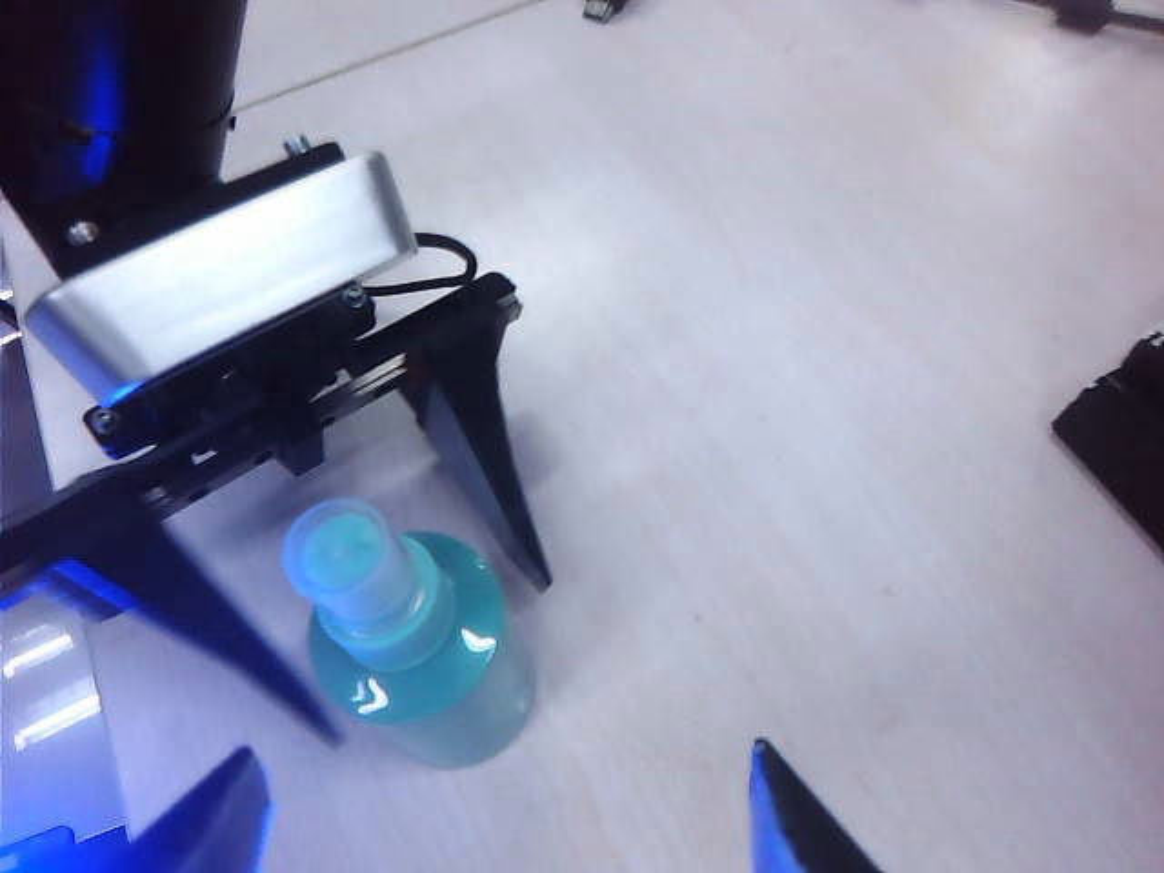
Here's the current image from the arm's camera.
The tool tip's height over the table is 16 centimeters.
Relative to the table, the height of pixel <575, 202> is 0 centimeters.
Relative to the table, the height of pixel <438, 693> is 7 centimeters.
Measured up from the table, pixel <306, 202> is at 16 centimeters.
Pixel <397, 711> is 7 centimeters above the table.
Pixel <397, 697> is 7 centimeters above the table.
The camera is 27 centimeters above the table.
